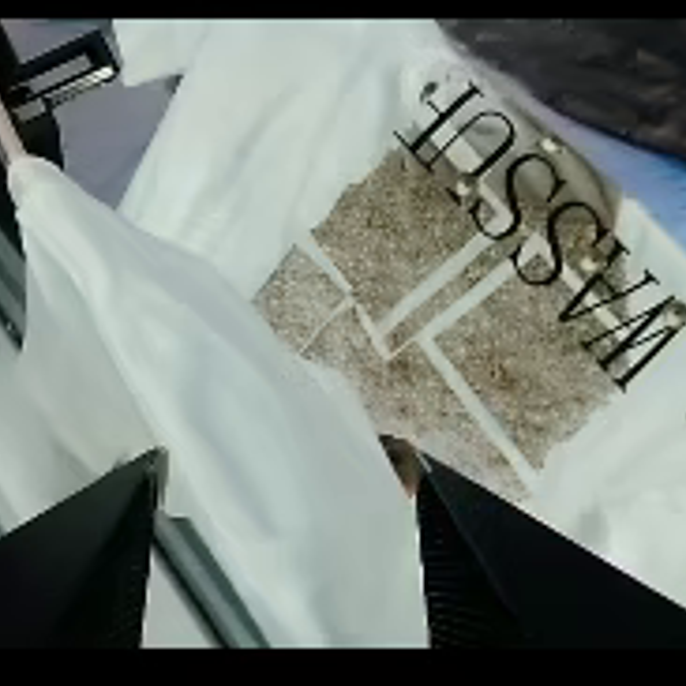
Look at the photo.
Q: From the camera's viewpoint, is the surface at (432,181) closer in than the surface at (620,414)? Answer yes or no.
A: No
Q: If I'm looking through this camera, how far away is the surface at (436,118), in inches?
A: 21.1 inches
Q: What's the depth of the surface at (519,211) in this frame, in inches?
A: 20.8 inches
Q: Where along the depth axis is the surface at (249,129), counting from the camera, in inches?
A: 24.5 inches
Q: I need to know which of the surface at (684,432) and the surface at (331,357) is farther from the camera.
A: The surface at (331,357)
Q: Compute the norm of the vector from the surface at (620,414) to the surface at (249,129). [inches]
A: 12.8 inches
Q: What is the direct line distance between the surface at (519,211) and the surface at (436,118), in inches?
A: 3.0 inches
Q: Between the surface at (331,357) and the surface at (432,181), what's the distance, in inches?
A: 5.0 inches
